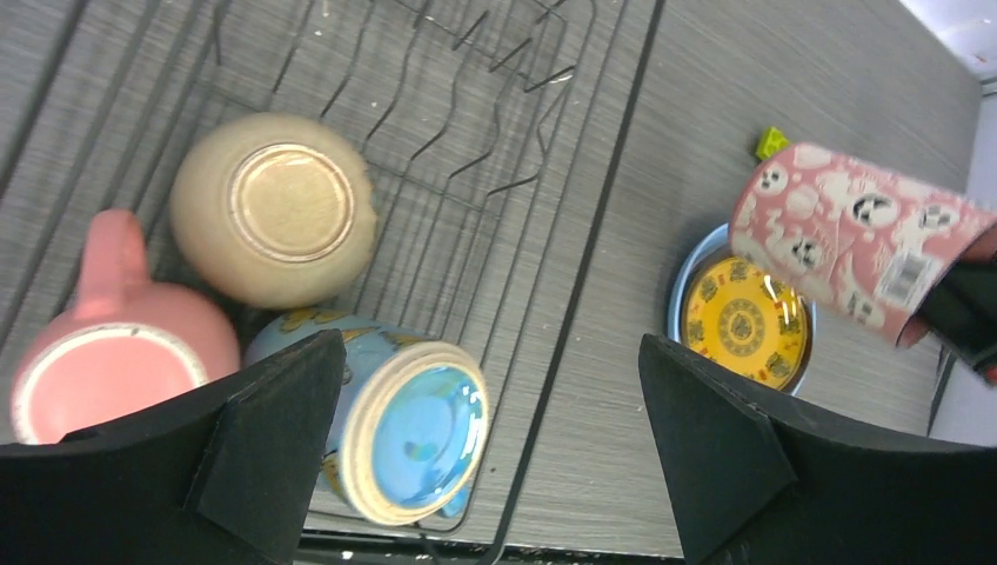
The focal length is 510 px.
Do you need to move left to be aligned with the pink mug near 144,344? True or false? True.
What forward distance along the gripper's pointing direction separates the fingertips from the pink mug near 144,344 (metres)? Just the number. 0.021
